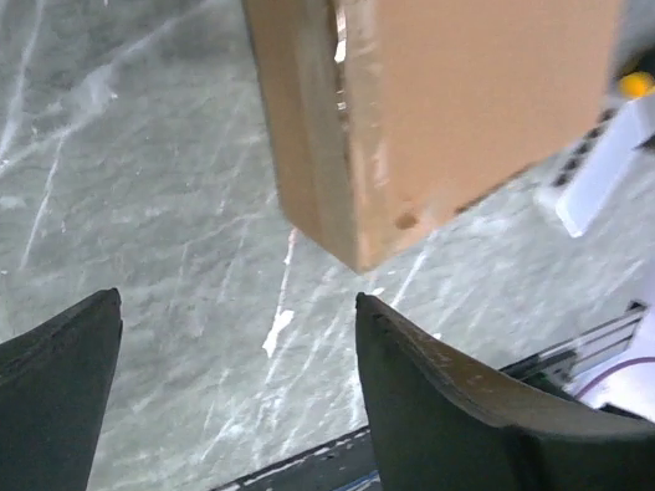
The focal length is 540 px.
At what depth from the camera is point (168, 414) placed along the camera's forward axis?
0.974 feet

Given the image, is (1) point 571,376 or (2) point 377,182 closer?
(2) point 377,182

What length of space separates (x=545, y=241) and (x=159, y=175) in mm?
386

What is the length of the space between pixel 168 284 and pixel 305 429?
0.617 ft

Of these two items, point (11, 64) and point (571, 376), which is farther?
point (571, 376)

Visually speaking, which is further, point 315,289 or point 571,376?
point 571,376

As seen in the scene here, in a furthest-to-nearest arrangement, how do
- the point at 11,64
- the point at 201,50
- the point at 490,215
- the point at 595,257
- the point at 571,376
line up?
the point at 571,376 > the point at 595,257 > the point at 490,215 > the point at 201,50 > the point at 11,64

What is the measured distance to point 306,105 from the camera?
214 mm

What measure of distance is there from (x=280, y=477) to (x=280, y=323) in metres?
0.147

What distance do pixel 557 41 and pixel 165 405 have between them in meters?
0.273

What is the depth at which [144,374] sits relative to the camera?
0.897ft

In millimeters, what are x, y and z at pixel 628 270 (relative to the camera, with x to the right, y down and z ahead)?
(356, 29, 689)

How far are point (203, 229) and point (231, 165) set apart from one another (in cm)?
3.4

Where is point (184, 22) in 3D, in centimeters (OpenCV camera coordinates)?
(-5.8, -8.9, 20.8)

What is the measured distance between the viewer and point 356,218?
9.08 inches

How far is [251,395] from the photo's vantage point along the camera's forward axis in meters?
0.337

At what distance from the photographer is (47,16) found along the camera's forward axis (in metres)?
0.175

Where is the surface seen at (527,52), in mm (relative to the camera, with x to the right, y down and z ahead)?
(89, -87, 254)

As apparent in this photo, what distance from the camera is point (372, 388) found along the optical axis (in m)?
0.127

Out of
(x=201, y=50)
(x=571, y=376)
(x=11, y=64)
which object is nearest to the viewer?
(x=11, y=64)

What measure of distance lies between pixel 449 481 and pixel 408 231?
0.181 meters

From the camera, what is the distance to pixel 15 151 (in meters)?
0.186

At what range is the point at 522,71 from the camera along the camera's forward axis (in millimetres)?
257
